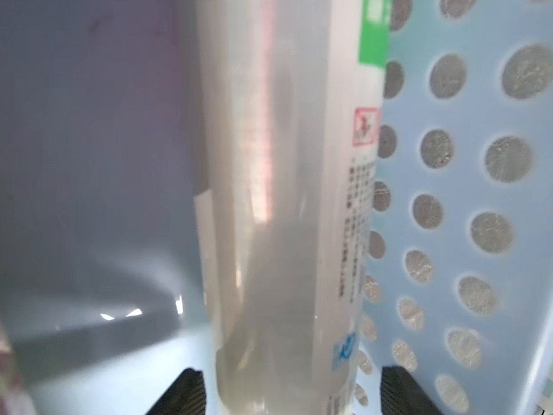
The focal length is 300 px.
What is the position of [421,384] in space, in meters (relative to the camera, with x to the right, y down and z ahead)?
(0.044, 0.050, 0.086)

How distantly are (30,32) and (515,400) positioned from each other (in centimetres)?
13.6

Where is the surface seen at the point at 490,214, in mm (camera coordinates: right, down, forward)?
(47, 1, 64)

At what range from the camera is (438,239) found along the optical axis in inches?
2.94

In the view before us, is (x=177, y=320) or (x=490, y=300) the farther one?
(x=177, y=320)

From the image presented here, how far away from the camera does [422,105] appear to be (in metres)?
0.07

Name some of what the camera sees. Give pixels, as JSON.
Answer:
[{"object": "clear green-printed roll", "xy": [287, 236]}]

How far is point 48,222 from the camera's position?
81 mm

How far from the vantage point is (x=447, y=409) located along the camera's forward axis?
80 mm

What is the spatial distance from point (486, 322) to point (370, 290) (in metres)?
0.03

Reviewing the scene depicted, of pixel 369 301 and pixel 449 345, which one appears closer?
pixel 449 345

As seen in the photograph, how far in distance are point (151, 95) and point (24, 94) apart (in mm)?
27

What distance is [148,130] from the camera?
0.09 metres

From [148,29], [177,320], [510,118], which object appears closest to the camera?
[510,118]

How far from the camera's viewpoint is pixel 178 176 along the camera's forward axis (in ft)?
0.31

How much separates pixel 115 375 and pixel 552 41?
0.14 m

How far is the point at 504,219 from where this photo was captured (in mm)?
62

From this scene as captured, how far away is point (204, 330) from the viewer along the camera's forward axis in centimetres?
11.2
